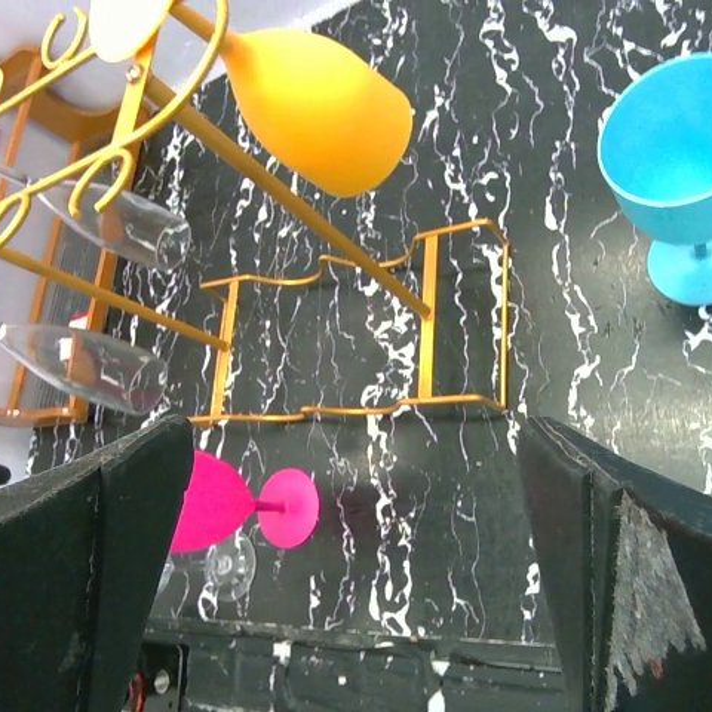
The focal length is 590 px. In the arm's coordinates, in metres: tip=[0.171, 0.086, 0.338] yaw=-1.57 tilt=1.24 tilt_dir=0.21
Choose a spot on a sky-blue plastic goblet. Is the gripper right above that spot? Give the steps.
Sky-blue plastic goblet: at (690, 141)
Where the gripper would land: (608, 499)
Gap right in the image: about 0.091 m
Gap up in the image: about 0.199 m
Image right, in the arm's axes = (cos(yaw), sin(yaw)) = (cos(-1.57), sin(-1.57)) = (0.001, -1.000)
Image up, in the arm's axes = (-sin(yaw), cos(yaw)) = (1.000, 0.001)
Move = gap right * image right + gap up * image up = 0.091 * (0.001, -1.000) + 0.199 * (1.000, 0.001) = (0.199, -0.091) m
New position = tip + move = (0.171, 0.086) + (0.199, -0.091) = (0.370, -0.005) m
Distance to move = sqrt(0.199^2 + (-0.091)^2) = 0.219 m
Lined up (within 0.02 m)? 0.219 >= 0.02, so no
